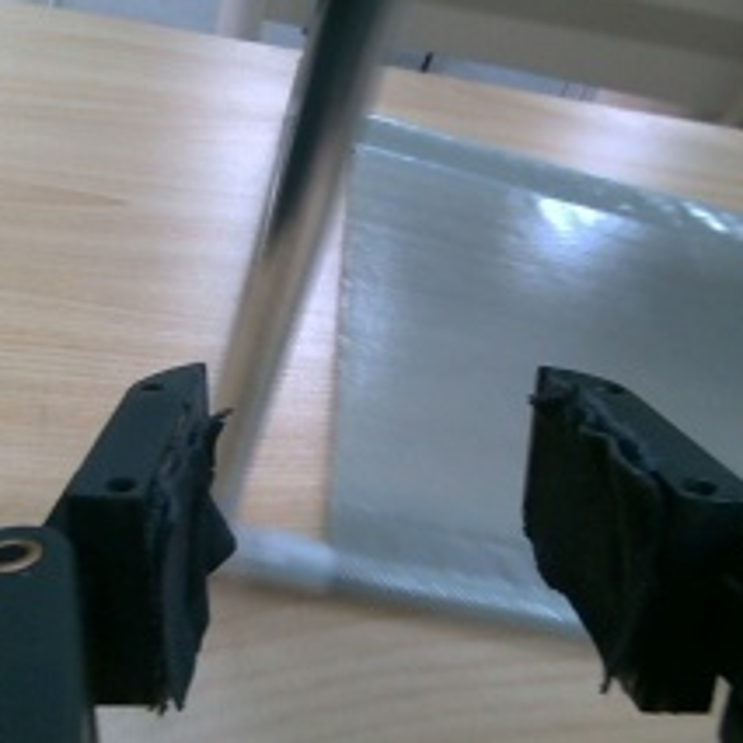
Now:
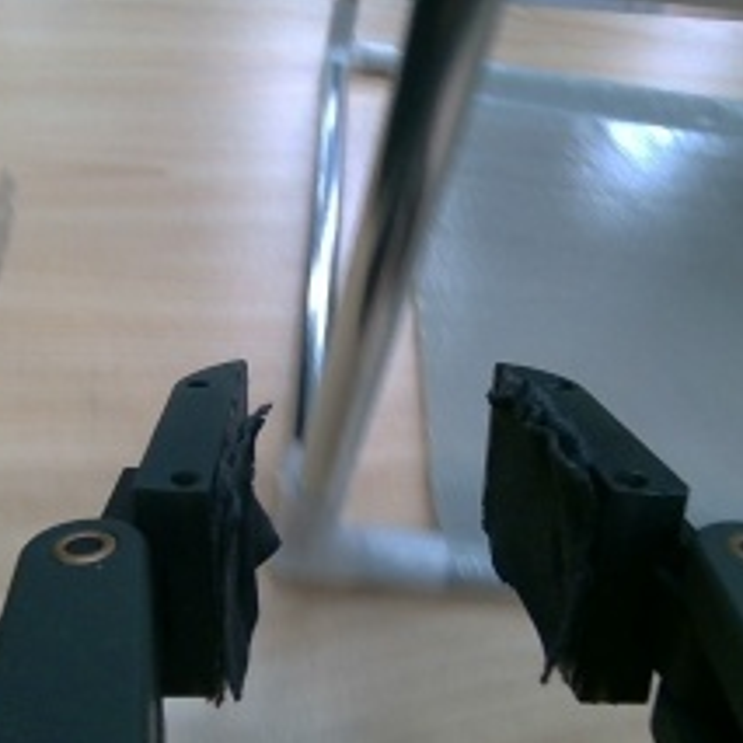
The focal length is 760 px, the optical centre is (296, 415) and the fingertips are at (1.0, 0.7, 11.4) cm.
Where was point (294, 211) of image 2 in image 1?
[245, 250]
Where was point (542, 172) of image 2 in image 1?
[472, 236]
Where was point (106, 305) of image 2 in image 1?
[61, 323]
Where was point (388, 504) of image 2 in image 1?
[298, 519]
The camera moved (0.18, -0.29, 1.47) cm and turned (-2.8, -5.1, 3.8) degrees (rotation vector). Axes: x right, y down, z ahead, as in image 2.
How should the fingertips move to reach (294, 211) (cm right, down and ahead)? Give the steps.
In image 1: (245, 250)
Lens distortion: small
With the camera's turn undone = (245, 250) rotated by (2.8, 5.1, -3.8) degrees = (300, 213)
Disparity in x = 300 - 294 = 6 px, too small to triangulate
Estimated depth ≈ 25.4 cm
Right of the camera = (x - centre x) * depth / focal length = (294 - 296) * 25.4 / 760 = -0.1 cm
Down from the camera = (y - centre y) * depth / focal length = (211 - 415) * 25.4 / 760 = -6.8 cm
Offset = (right, down, depth) - fingertips = (-0.1, -6.8, 25.4) - (1.0, 0.7, 11.4) = (-1.1, -7.5, 14.0) cm
Would closing now pinch that exact spot? no
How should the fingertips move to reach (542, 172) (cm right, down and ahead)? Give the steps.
In image 1: (472, 236)
Lens distortion: small
With the camera's turn undone = (472, 236) rotated by (2.8, 5.1, -3.8) degrees = (534, 177)
Disparity in x = 534 - 542 = -8 px, too small to triangulate
Estimated depth ≈ 29.1 cm
Right of the camera = (x - centre x) * depth / focal length = (542 - 296) * 29.1 / 760 = 9.4 cm
Down from the camera = (y - centre y) * depth / focal length = (172 - 415) * 29.1 / 760 = -9.3 cm
Offset = (right, down, depth) - fingertips = (9.4, -9.3, 29.1) - (1.0, 0.7, 11.4) = (8.4, -10.0, 17.7) cm
Would closing now pinch that exact spot? no
